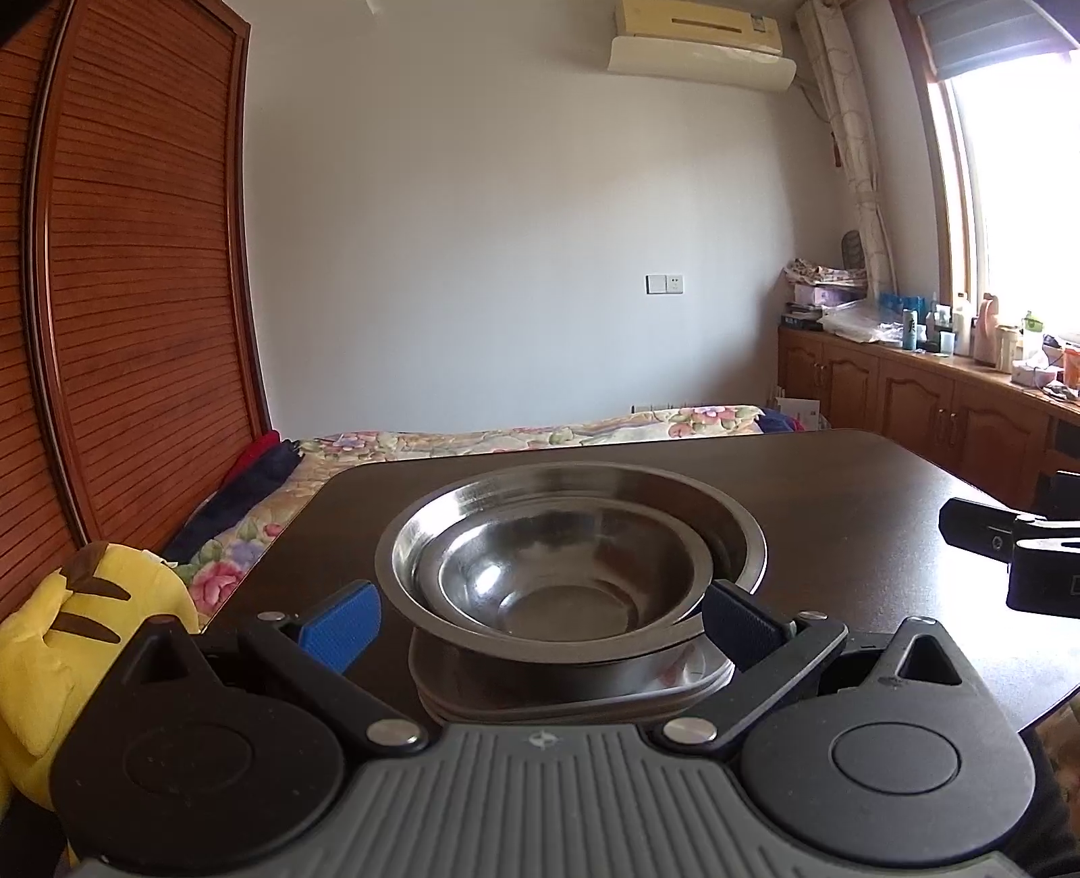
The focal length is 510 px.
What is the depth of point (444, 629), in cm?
17.1
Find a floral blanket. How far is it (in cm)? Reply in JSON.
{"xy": [223, 562], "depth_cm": 73.7}
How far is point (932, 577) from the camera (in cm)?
27.9
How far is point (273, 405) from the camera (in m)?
2.190
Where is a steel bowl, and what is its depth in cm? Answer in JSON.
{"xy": [545, 568], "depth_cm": 27.2}
